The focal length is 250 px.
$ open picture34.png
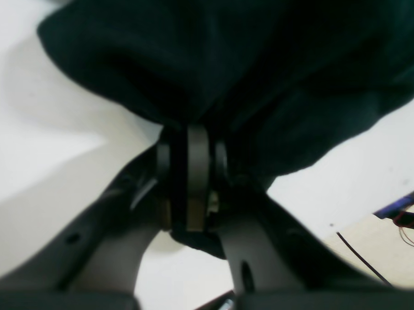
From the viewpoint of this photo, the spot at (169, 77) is 0.101 meters away.
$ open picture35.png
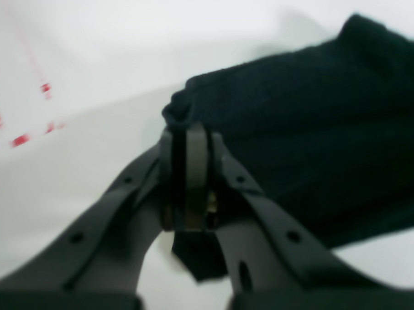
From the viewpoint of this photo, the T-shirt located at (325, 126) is 0.170 meters away.
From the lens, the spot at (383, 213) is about 0.174 meters away.
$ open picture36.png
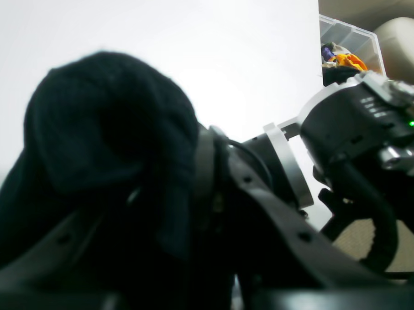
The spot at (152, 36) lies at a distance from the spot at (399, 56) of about 1.423 meters.
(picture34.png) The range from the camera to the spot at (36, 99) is 0.102 meters.
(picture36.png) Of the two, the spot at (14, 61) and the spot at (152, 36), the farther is the spot at (152, 36).
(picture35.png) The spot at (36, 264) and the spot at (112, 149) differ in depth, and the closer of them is the spot at (36, 264).
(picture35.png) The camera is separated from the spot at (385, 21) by 0.170 meters.
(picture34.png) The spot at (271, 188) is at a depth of 0.153 meters.
